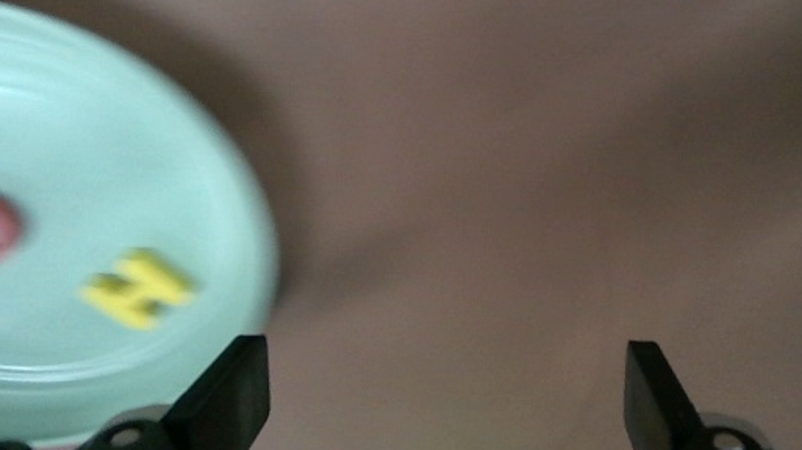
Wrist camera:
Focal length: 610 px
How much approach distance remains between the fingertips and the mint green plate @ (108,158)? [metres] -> 0.079 metres
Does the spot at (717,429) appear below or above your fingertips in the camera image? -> below
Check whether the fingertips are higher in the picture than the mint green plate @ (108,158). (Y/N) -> N
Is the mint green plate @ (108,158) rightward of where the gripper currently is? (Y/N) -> N
